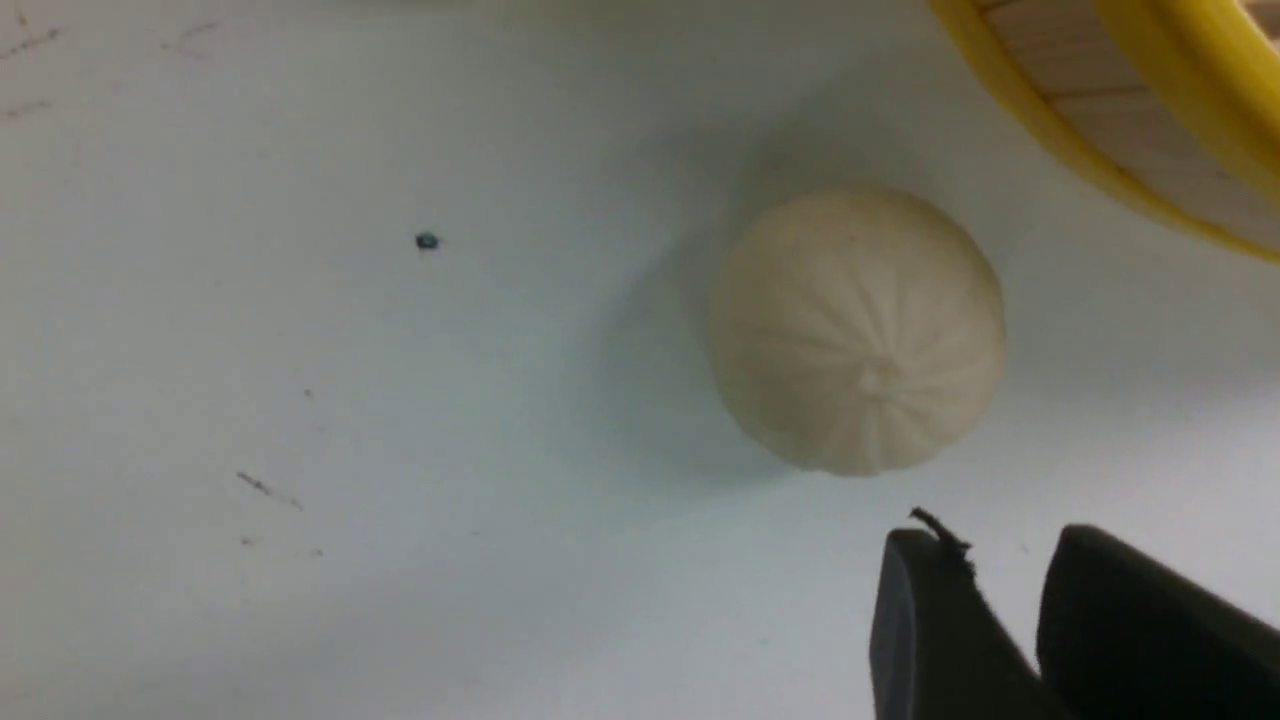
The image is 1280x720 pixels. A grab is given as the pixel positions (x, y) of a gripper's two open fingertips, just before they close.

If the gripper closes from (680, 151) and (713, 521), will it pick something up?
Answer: No

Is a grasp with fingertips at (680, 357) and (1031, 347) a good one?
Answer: Yes

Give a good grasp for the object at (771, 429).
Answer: [[838, 146], [858, 501]]

